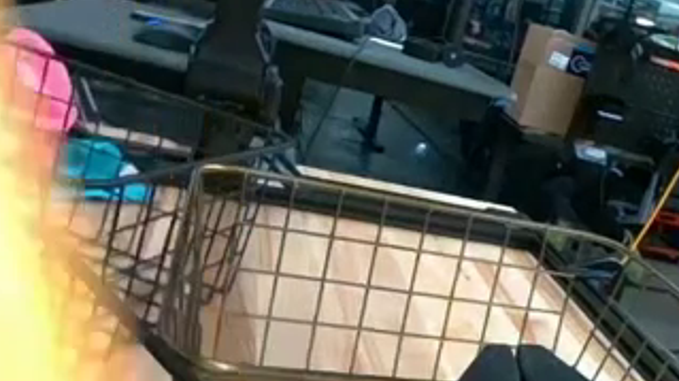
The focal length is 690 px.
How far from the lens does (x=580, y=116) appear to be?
268.7cm

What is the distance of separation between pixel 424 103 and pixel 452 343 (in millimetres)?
712

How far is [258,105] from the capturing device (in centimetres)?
73.5

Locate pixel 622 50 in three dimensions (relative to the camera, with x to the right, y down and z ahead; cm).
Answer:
(107.6, -53.7, 254.1)

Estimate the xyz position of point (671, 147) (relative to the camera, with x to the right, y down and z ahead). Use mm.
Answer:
(1332, -178, 2624)

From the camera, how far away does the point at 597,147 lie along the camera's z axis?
2.707 metres

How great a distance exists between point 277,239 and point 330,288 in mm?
97

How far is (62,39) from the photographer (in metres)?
1.126

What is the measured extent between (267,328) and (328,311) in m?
0.072

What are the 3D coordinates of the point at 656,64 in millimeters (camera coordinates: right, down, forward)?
(1207, -483, 2521)

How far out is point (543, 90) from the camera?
2752 mm

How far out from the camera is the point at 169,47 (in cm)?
118.5

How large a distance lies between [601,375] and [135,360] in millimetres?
354

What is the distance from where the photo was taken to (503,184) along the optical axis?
290.4 cm

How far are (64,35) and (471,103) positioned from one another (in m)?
0.641

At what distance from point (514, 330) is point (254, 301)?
0.733 feet

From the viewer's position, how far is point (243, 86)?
2.367ft

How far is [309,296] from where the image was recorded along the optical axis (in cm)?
55.9
